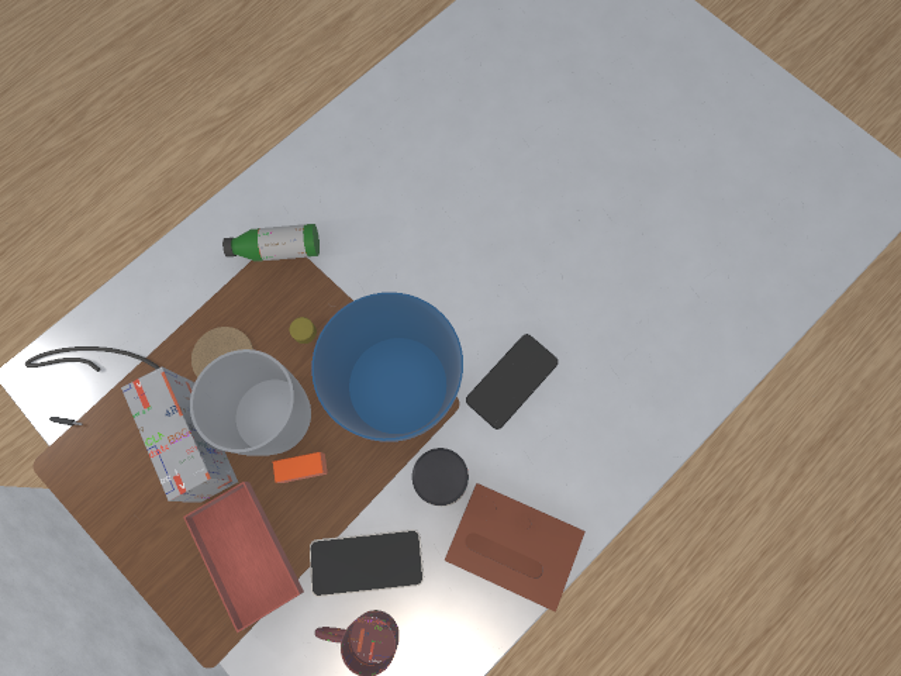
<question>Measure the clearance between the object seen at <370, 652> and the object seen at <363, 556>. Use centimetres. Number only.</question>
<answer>2.5</answer>
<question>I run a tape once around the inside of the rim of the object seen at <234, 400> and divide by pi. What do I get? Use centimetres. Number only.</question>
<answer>12.7</answer>
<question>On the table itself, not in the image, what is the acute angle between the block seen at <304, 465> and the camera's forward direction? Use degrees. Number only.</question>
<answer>82</answer>
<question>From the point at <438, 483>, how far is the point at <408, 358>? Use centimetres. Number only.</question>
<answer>22.3</answer>
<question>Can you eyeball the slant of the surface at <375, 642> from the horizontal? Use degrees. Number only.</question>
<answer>0</answer>
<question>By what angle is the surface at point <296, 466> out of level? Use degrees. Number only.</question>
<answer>0</answer>
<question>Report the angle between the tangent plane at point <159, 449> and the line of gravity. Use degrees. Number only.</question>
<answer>90</answer>
